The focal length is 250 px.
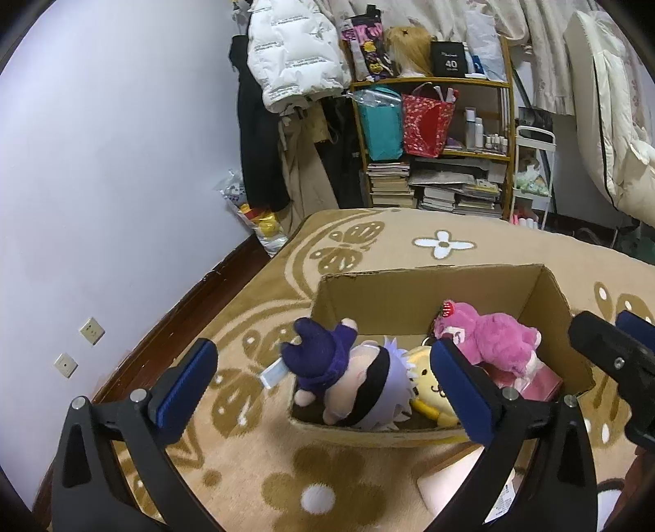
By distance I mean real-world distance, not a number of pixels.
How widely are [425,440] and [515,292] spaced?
17.8 centimetres

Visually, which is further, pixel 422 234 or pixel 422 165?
pixel 422 165

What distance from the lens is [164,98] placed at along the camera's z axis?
0.72 metres

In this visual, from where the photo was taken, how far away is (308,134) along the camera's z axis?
99.3 cm

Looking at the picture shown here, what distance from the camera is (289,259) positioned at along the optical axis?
0.51 m

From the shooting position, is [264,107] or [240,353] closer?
[240,353]

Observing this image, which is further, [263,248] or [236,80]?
[263,248]

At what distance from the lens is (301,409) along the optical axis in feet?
0.51

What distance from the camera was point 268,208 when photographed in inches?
43.83

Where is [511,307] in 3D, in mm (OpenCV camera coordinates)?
(217, 46, 230)

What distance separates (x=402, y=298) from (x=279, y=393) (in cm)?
17.8

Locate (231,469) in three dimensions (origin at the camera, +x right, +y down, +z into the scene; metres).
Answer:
(-0.100, 0.219, 0.195)

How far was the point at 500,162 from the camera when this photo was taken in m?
0.84

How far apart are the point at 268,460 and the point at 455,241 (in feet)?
1.48

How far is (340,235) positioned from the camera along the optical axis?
538 millimetres

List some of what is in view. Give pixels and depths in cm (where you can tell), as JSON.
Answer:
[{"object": "yellow plush", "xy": [426, 381], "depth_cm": 20.8}, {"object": "cluttered shelf", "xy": [434, 135], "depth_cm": 82.1}, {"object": "cardboard box", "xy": [426, 287], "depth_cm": 23.3}, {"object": "pale pink soft block", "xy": [442, 483]}, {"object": "pink bear", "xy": [487, 340], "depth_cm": 18.0}]

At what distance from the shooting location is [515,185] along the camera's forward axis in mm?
805

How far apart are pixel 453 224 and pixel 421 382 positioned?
372 millimetres
